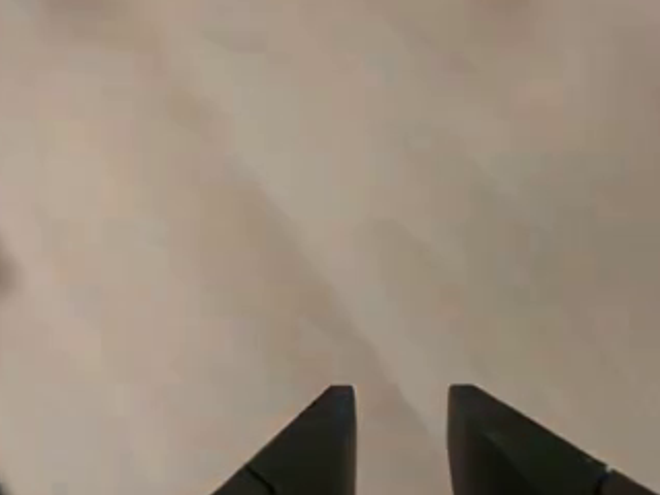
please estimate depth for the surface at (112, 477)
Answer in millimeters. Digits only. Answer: 228
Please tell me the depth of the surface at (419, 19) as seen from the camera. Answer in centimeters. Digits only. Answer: 14.9
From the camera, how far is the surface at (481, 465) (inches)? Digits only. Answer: 3.3
